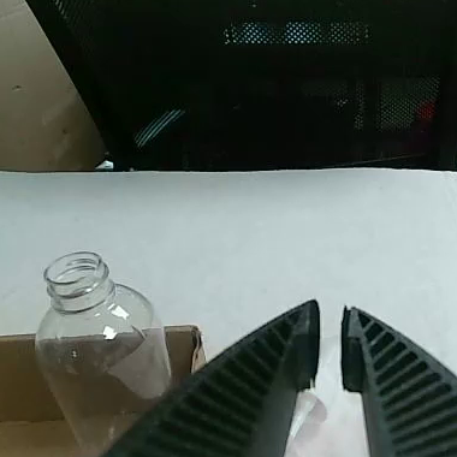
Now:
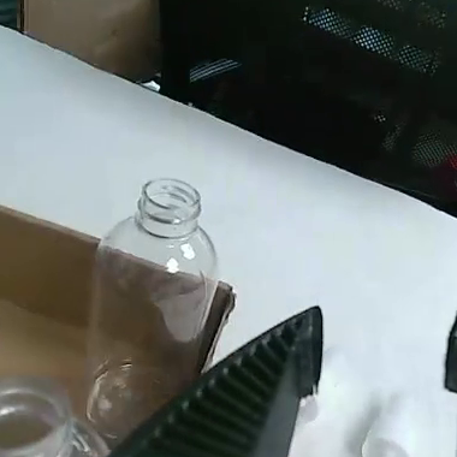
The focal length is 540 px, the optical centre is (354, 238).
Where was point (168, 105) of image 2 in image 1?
[110, 178]
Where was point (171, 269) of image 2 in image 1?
[109, 336]
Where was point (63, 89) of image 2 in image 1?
[9, 206]
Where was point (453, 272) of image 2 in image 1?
[432, 221]
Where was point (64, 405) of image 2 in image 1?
out of view
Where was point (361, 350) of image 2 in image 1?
hidden
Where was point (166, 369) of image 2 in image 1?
hidden
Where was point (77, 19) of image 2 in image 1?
[25, 133]
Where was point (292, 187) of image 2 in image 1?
[252, 205]
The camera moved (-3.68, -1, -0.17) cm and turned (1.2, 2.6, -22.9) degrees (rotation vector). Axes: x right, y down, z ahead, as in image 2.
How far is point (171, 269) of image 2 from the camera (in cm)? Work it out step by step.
Match in image 1: (109, 336)
Lens distortion: small
With the camera's turn undone = (109, 336) rotated by (-1.2, -2.6, 22.9) degrees = (57, 239)
Disparity in x = 57 - 171 = -114 px
Pixels from centre = 57 - 354 = -297 px
Depth = (focal length * move right - pixels from centre * move ahead) / disparity = (540 * (-3.68) - (-297) * (-0.17)) / (-114) = (-1987.2 - 50.49) / (-114) = -2037.69 / (-114) = 17.9 cm
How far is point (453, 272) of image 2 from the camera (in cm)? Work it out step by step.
Match in image 1: (432, 221)
Lens distortion: small
With the camera's turn undone = (432, 221) rotated by (-1.2, -2.6, 22.9) degrees = (406, 259)
Disparity in x = 406 - 453 = -47 px
Pixels from centre = 406 - 354 = 52 px
Depth = (focal length * move right - pixels from centre * move ahead) / disparity = (540 * (-3.68) - 52 * (-0.17)) / (-47) = (-1987.2 - (-8.84)) / (-47) = -1978.36 / (-47) = 42.1 cm
